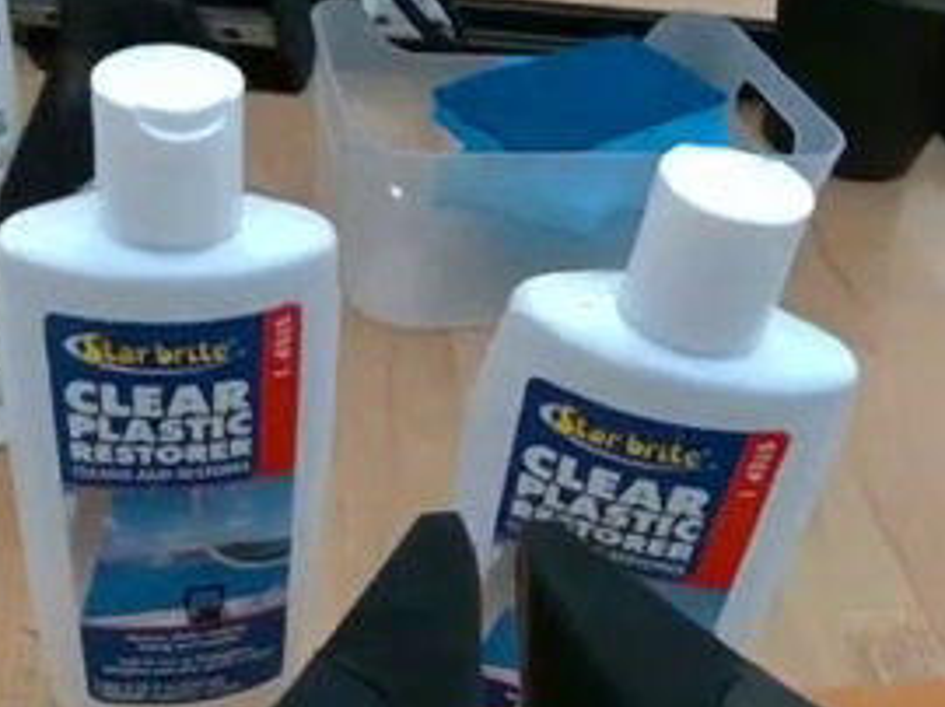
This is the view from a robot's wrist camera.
Prompt: i need the depth for the white cap at [729, 201]
Give it in centimeters. Answer in JSON.
Response: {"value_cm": 18.7}

Prompt: Teleop here, how wide is the white cap at [729, 201] so I can set the jaws, in centimeters? Answer in JSON.
Response: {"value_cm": 2.5}

Prompt: For this image, determine the depth of the blue label at [169, 393]. Give it in centimeters. Answer in JSON.
Response: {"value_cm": 22.4}

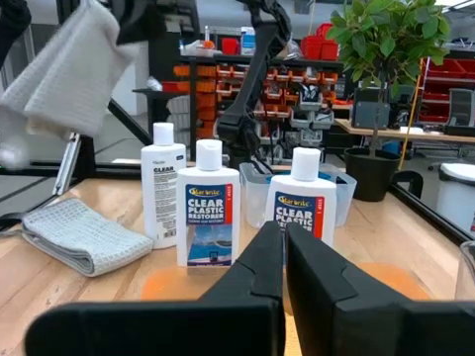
Prompt: i need the depth for the white cap at [305, 166]
Give it in centimeters. Answer in JSON.
Response: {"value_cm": 30.8}

Prompt: For this image, determine the depth of the grey waffle-checked cloth at [96, 246]. Give it in centimeters. Answer in JSON.
Response: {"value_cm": 41.2}

